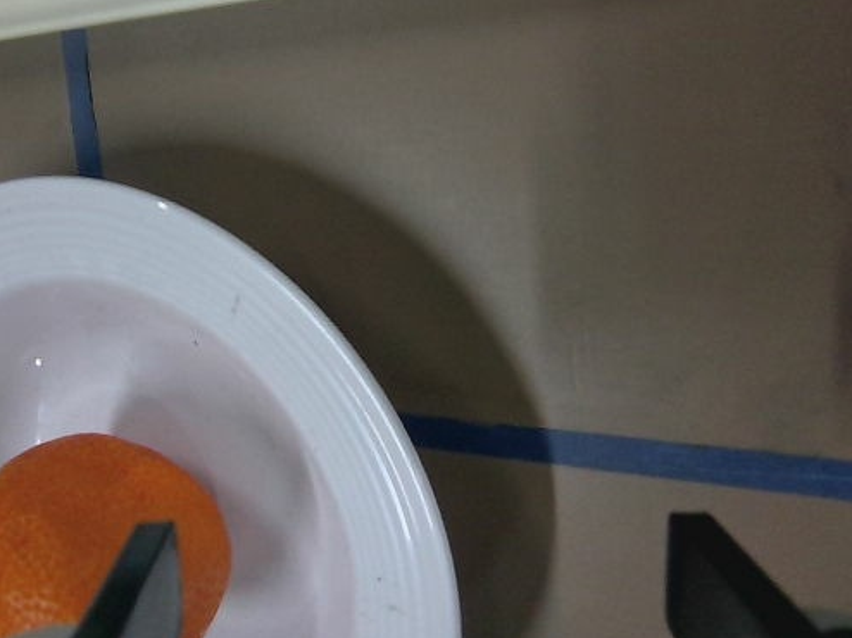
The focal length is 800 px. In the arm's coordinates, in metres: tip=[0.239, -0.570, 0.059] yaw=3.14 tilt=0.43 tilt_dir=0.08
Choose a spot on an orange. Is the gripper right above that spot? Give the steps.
Orange: at (78, 540)
Where the gripper would land: (498, 430)
Offset right in the image ≈ -0.093 m
Offset up in the image ≈ -0.020 m
Image right, in the arm's axes = (cos(yaw), sin(yaw)) = (cos(3.14), sin(3.14)) = (-1.000, 0.002)
Image up, in the arm's axes = (-sin(yaw), cos(yaw)) = (-0.002, -1.000)
Move = offset right * image right + offset up * image up = -0.093 * (-1.000, 0.002) + (-0.020) * (-0.002, -1.000) = (0.093, 0.020) m
New position = tip + move = (0.239, -0.570) + (0.093, 0.020) = (0.332, -0.550) m
Length of the move = sqrt(0.093^2 + 0.020^2) = 0.095 m
Lined up (within 0.02 m)? 0.095 >= 0.02, so no
